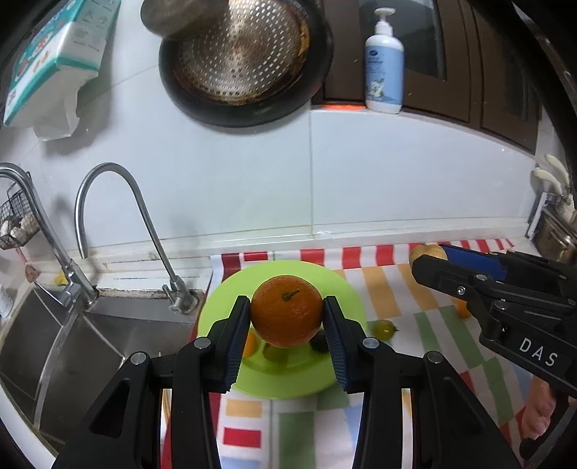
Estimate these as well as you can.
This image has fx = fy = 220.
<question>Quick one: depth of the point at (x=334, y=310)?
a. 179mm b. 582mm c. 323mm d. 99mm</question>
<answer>d</answer>
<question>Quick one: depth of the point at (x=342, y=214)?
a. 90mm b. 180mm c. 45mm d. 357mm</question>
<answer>d</answer>
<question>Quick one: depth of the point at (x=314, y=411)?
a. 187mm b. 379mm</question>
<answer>a</answer>
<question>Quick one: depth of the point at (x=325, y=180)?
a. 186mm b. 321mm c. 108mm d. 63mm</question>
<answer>b</answer>
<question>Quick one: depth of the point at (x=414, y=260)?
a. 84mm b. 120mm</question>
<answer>b</answer>
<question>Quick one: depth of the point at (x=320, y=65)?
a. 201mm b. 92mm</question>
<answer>a</answer>
